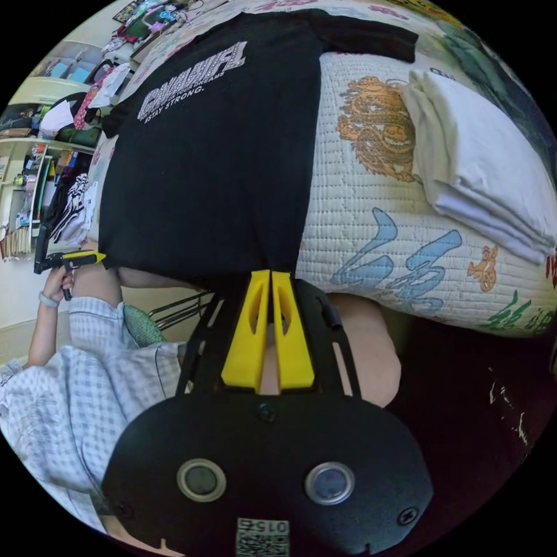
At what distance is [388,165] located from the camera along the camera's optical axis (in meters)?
0.129

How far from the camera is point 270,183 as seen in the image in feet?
0.520

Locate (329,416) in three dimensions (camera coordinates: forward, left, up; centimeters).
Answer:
(4.3, -1.6, -4.2)

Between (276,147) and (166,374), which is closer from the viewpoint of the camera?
(276,147)

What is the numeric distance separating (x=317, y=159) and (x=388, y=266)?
12.4cm

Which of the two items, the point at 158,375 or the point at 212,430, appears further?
the point at 158,375

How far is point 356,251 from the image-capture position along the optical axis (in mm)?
155

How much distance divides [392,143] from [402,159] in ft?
0.065

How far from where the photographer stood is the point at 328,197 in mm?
152

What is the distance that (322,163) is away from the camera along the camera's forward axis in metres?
0.148

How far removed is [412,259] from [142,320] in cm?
45.5

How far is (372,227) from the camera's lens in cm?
14.4

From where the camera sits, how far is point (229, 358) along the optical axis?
65 mm

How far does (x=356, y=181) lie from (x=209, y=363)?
6.98 inches

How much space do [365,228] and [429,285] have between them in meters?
0.092

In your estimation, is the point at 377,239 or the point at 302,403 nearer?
the point at 302,403

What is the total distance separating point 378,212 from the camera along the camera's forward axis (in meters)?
0.139

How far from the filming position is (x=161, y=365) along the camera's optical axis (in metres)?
0.213

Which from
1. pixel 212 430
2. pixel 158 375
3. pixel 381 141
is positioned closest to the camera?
pixel 212 430

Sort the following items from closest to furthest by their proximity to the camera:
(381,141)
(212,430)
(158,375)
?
(212,430)
(381,141)
(158,375)

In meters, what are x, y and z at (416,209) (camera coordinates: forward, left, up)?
(0.127, -0.128, 0.063)

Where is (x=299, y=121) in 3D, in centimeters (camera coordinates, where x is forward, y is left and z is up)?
(13.6, -2.3, 15.7)

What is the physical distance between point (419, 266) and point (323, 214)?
0.106m
